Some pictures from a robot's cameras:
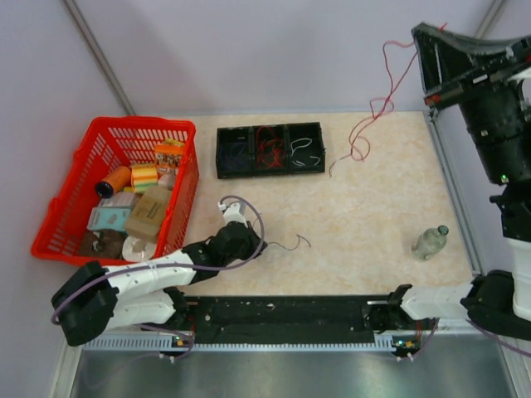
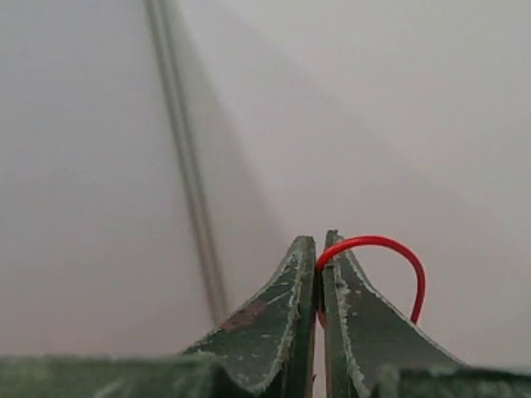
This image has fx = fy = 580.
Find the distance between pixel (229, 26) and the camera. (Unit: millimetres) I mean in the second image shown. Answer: 940
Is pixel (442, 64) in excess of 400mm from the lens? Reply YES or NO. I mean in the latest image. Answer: YES.
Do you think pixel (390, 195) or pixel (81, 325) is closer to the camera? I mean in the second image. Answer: pixel (390, 195)
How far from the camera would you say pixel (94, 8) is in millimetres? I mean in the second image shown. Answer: 933
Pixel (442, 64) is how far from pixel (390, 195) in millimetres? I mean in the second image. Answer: 213
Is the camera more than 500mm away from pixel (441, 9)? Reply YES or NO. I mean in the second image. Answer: YES.
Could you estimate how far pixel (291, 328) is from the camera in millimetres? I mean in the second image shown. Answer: 90
